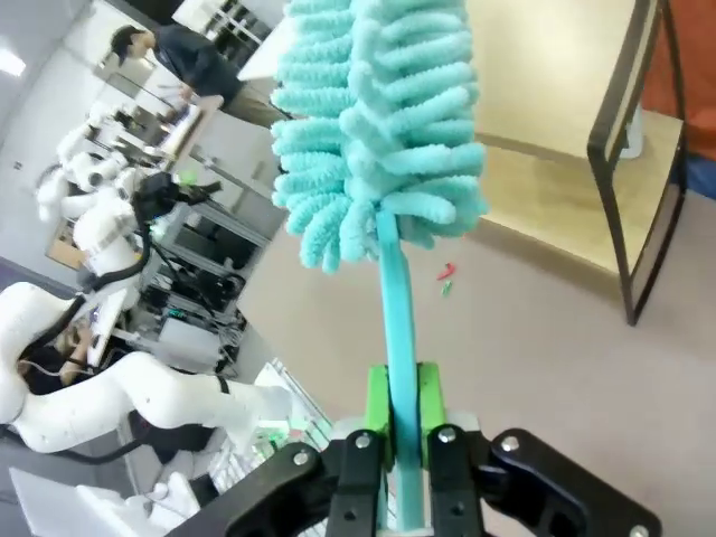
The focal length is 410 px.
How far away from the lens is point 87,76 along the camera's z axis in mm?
3978

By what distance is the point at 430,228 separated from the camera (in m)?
0.151

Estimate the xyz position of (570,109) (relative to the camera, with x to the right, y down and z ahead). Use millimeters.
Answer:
(123, -95, 191)

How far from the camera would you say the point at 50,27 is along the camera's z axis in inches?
112.99

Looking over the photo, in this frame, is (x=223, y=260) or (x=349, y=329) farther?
(x=223, y=260)

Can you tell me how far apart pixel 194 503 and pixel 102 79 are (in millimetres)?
5286

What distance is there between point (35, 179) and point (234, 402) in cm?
526.8

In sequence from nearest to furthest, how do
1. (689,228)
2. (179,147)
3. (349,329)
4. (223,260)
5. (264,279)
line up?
(689,228) → (349,329) → (264,279) → (179,147) → (223,260)

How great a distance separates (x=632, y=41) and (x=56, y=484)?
1414mm

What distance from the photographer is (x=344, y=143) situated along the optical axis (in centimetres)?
14.2

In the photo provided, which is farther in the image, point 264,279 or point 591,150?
point 264,279

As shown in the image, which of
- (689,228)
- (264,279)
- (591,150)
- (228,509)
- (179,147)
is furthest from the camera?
(179,147)

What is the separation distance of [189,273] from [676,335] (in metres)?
2.226

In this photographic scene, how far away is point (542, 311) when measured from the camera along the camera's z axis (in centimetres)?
49.8

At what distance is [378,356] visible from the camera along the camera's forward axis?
0.651 m

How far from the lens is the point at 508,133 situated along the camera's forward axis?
22.0cm

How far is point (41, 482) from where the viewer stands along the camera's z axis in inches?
31.04

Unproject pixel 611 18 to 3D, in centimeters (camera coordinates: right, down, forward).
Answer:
(16.7, -16.6, 18.1)

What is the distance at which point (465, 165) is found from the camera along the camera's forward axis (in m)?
0.135

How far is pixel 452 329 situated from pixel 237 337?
196.8 centimetres

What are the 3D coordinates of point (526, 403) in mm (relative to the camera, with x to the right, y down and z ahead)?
(225, 158, 471)

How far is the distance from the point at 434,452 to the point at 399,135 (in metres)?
0.104

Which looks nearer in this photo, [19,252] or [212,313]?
[212,313]
